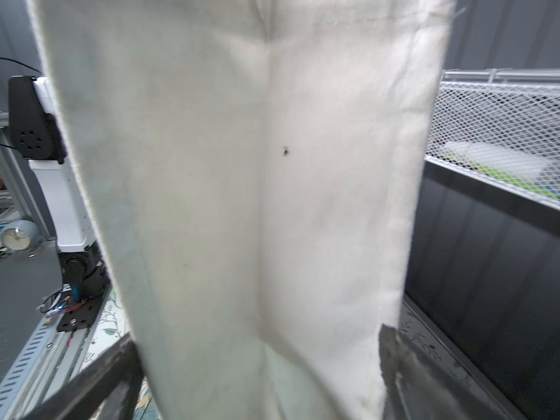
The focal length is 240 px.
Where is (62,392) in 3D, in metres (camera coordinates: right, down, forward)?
(-0.059, 0.046, 0.060)

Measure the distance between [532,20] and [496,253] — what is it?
0.330 m

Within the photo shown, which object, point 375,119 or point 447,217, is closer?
point 375,119

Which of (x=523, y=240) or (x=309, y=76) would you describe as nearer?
(x=309, y=76)

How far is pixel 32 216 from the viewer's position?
2.297 ft

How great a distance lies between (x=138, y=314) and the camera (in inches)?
3.33

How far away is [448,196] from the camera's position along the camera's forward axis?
0.499 m

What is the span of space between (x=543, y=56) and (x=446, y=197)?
0.239 m

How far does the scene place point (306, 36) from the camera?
11.6cm

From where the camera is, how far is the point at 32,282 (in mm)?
596

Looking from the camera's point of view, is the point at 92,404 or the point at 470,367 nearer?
the point at 92,404

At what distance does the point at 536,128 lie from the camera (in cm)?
29.7

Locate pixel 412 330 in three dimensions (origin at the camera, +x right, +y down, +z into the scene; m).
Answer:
(0.280, 0.239, 0.524)

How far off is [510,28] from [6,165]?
1.173m

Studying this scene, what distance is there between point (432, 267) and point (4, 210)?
4.943 feet

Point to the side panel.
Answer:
(267, 182)

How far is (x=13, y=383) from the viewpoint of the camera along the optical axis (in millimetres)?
400

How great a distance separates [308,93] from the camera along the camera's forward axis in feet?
0.407
